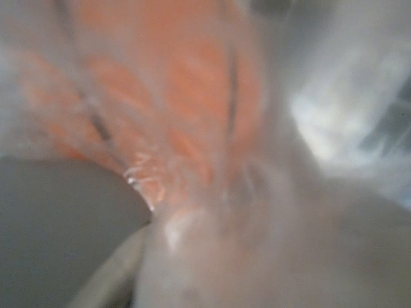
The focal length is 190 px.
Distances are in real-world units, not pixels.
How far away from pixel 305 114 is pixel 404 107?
0.201 meters

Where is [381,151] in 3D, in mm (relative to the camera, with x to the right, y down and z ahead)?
(426, -7, 431)

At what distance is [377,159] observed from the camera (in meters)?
0.443

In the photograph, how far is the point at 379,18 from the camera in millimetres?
316

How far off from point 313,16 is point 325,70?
93 mm

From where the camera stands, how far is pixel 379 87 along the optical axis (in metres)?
0.363

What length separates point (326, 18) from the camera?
0.328m

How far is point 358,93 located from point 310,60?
123 mm

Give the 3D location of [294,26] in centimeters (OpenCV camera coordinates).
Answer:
(16.3, -21.5, 34.3)

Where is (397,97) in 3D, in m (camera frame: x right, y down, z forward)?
(0.400, -0.107, 0.370)

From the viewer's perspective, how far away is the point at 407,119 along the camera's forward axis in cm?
39.2

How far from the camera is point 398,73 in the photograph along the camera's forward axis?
0.349 metres

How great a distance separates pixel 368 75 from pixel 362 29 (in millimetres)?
79

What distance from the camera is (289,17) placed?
0.340 m

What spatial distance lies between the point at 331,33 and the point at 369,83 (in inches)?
4.92

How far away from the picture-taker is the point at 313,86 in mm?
381

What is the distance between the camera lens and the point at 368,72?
35.3cm

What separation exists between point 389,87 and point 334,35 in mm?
158
